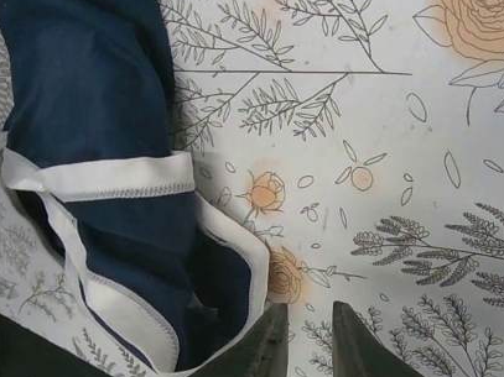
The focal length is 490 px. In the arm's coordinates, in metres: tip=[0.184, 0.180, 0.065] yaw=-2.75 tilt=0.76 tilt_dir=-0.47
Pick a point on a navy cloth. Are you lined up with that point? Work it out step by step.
Navy cloth: pixel (83, 29)
Spot straight below the gripper: (382, 263)
Error right in the picture ≈ -0.125 m
Error up in the picture ≈ 0.091 m
Picture right, in the arm's axes = (cos(yaw), sin(yaw)) = (cos(-2.75), sin(-2.75)) = (-0.924, -0.382)
Picture up, in the arm's axes = (-sin(yaw), cos(yaw)) = (0.382, -0.924)
Move = error right × picture right + error up × picture up = -0.125 × (-0.924, -0.382) + 0.091 × (0.382, -0.924) = (0.150, -0.036) m
Target = tip + move = (0.184, 0.180) + (0.150, -0.036) = (0.334, 0.144) m
Length of the move = √(0.150² + (-0.036)²) = 0.154 m
Lined up (within 0.02 m)? 0.154 ≥ 0.02, so no
